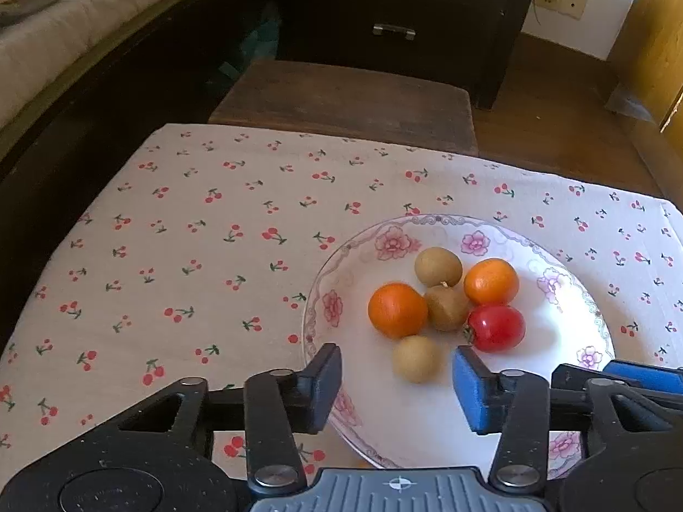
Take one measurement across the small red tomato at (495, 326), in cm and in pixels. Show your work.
Physical size ≈ 2.8 cm
Edge pixels: (495, 304), (495, 351)
Apparent size = 351 - 304 = 47 px
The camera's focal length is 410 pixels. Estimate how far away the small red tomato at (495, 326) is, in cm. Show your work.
Distance = focal length · physical size / apparent size = 410 · 2.8 / 47 = 24.4 cm
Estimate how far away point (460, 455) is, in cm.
19.7
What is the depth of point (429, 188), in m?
0.348
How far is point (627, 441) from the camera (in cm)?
6.4
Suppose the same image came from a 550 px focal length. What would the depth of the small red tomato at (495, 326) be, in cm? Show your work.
Distance = focal length · physical size / apparent size = 550 · 2.8 / 47 = 32.8 cm
